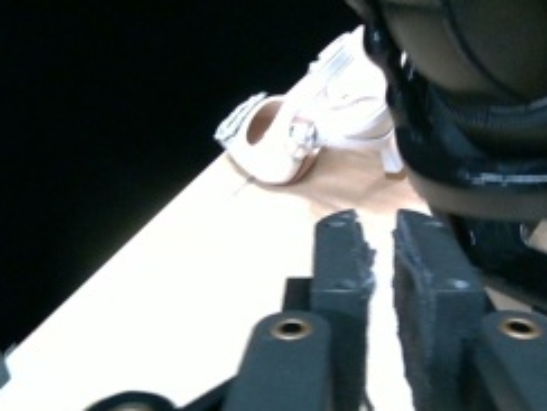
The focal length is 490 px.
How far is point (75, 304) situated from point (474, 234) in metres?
0.364

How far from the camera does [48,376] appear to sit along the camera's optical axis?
415mm

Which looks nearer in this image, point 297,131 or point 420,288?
point 420,288

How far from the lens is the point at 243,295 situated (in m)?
0.361

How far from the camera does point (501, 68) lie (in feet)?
0.478

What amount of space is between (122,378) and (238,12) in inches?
35.48

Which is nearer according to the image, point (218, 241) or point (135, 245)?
point (218, 241)

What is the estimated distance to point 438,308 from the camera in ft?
0.239

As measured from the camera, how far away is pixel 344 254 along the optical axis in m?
0.090

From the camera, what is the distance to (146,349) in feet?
1.230

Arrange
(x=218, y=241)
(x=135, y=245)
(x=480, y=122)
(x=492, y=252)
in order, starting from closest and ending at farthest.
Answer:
(x=480, y=122)
(x=492, y=252)
(x=218, y=241)
(x=135, y=245)

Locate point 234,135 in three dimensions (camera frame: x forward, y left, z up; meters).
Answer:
(0.453, 0.033, 0.062)

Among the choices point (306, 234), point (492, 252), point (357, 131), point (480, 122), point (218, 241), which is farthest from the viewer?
point (218, 241)

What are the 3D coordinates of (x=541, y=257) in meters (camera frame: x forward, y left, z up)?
(0.243, -0.143, -0.027)

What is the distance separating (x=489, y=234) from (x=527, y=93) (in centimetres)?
13.8

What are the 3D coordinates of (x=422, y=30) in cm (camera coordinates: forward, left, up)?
(15.2, -4.8, 5.5)

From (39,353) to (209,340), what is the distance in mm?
186

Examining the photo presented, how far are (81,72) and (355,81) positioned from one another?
0.677 metres

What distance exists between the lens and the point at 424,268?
0.080 meters

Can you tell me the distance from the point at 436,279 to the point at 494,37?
96mm

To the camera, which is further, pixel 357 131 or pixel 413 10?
pixel 357 131

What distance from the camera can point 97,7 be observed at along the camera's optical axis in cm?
89.4

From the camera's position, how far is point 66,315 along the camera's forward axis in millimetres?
464
